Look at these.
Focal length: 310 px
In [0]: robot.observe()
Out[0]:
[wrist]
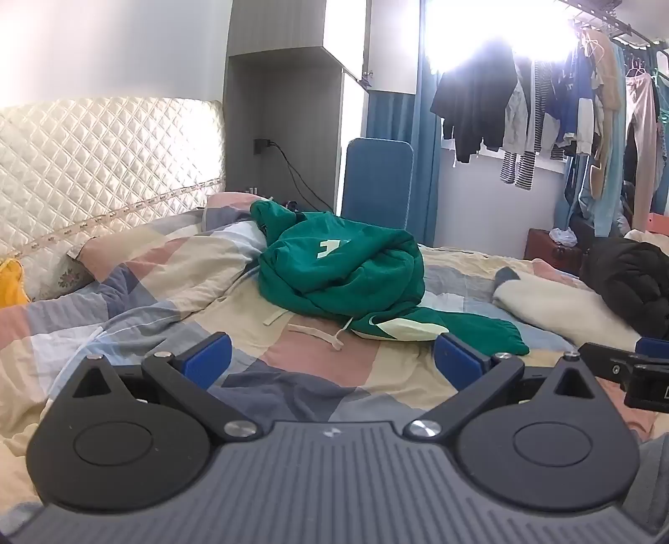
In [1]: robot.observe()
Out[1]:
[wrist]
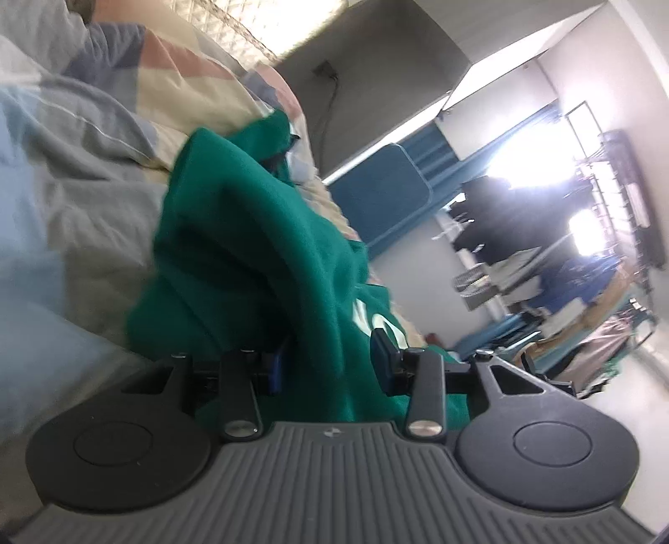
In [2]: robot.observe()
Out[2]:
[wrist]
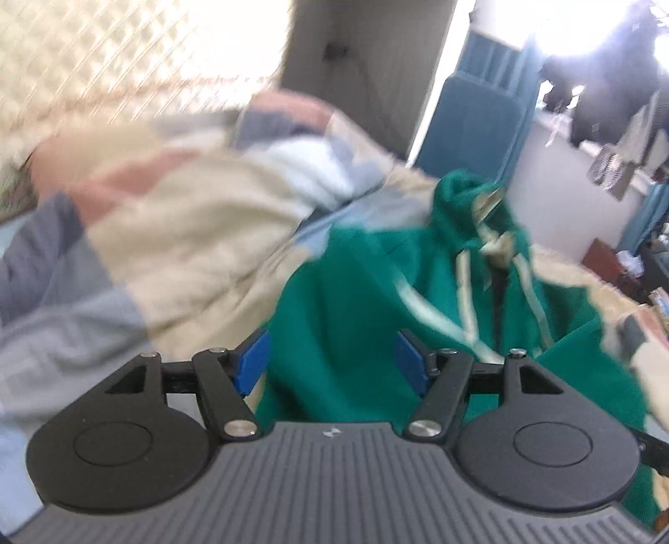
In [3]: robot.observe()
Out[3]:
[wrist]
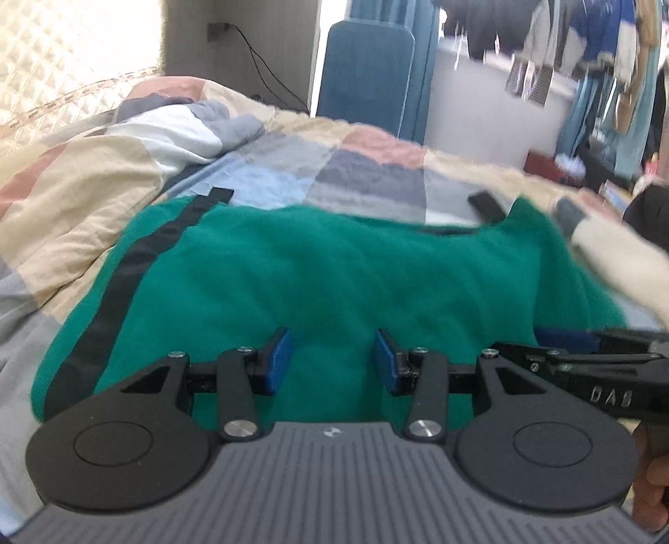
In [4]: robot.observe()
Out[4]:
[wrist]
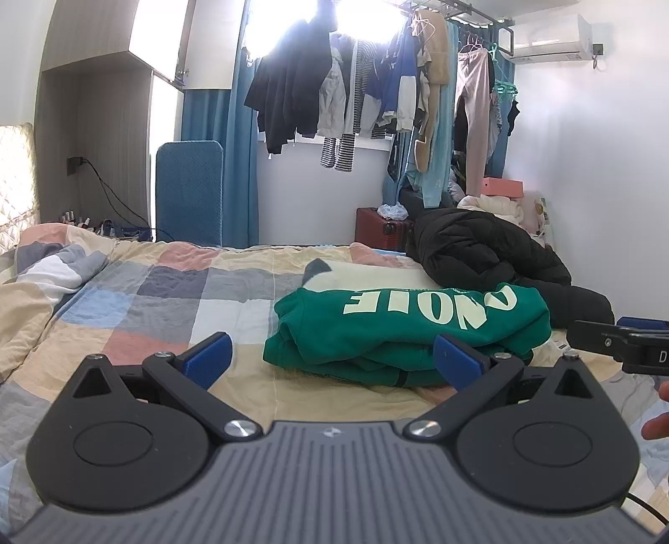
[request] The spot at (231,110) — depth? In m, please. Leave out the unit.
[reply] 2.23
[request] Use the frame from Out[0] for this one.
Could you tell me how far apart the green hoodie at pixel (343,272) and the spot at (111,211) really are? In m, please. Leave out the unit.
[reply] 0.78
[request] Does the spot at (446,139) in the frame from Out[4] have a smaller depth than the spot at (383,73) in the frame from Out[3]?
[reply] no
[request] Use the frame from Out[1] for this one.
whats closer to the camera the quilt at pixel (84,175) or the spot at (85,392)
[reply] spot at (85,392)
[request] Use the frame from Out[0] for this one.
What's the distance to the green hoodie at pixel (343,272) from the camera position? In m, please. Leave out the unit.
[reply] 0.73
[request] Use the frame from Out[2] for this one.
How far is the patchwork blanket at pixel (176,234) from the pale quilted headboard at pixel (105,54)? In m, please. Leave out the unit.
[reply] 0.45
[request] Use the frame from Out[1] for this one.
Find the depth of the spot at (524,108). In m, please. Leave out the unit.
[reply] 2.21
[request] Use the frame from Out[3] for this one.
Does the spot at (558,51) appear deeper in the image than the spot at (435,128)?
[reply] no
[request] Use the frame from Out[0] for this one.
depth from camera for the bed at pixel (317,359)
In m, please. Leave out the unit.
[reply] 0.56
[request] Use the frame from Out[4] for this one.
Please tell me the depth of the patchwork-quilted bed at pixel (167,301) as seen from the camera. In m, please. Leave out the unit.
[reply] 0.73
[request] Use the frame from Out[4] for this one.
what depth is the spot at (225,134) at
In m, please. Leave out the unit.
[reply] 2.33
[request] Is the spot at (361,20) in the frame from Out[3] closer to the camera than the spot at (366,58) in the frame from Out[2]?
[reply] yes
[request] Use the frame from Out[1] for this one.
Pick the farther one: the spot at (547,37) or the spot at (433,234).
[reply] spot at (433,234)
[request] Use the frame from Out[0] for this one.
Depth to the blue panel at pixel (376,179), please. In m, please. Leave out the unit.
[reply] 1.80
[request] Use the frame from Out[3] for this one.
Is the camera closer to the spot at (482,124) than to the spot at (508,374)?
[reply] no
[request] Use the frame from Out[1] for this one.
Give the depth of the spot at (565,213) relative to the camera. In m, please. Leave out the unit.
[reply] 1.51
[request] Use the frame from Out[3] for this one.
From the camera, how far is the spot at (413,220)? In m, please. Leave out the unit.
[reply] 0.47
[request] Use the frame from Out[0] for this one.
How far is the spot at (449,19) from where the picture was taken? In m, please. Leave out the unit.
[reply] 2.00
